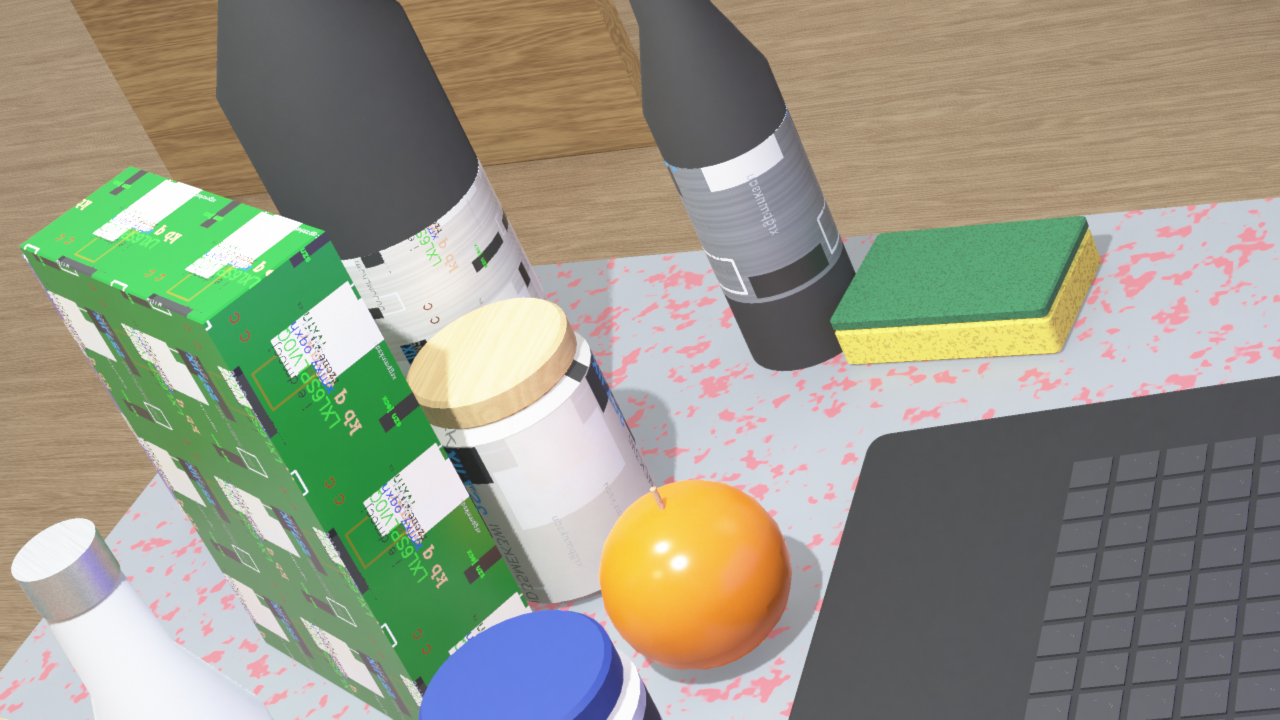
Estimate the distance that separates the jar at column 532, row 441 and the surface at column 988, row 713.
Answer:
approx 23 centimetres
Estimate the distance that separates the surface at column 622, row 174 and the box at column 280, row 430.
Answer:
approx 205 centimetres
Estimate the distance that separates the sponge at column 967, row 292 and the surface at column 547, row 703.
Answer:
approx 34 centimetres
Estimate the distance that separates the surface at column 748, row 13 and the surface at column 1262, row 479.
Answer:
approx 230 centimetres
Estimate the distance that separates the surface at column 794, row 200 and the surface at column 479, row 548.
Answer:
approx 23 centimetres
